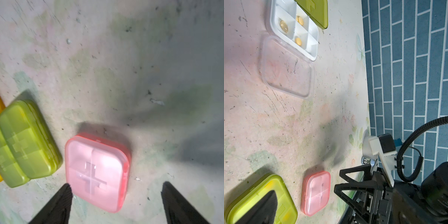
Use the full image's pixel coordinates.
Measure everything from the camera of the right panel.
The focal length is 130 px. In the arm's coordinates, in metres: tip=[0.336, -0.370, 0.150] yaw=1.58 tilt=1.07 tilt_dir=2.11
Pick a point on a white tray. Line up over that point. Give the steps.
White tray: at (294, 29)
Where the gripper would land: (249, 160)
Error right in the picture ~ 0.056 m
Error up in the picture ~ 0.184 m
Picture right, in the arm's axes = (cos(yaw), sin(yaw)) = (cos(1.58), sin(1.58)) = (-0.009, 1.000)
Picture up, in the arm's axes = (-sin(yaw), cos(yaw)) = (-1.000, -0.009)
Move = error right * picture right + error up * picture up = 0.056 * (-0.009, 1.000) + 0.184 * (-1.000, -0.009) = (-0.185, 0.054) m
Goal = tip + move = (0.336, -0.370) + (-0.185, 0.054) = (0.151, -0.316) m
Distance to move = sqrt((-0.185)**2 + 0.054**2) = 0.193 m
Already lined up (within 0.02 m)? 0.193 >= 0.02, so no
